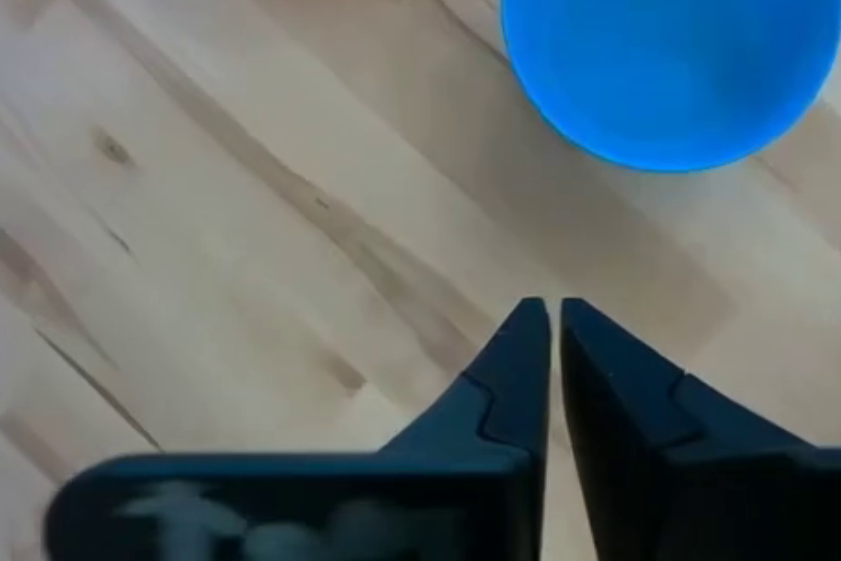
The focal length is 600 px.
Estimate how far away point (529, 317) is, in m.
0.098
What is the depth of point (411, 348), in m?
0.257
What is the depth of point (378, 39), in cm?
26.2
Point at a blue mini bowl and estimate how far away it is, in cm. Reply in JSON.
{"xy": [672, 4], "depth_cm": 24.9}
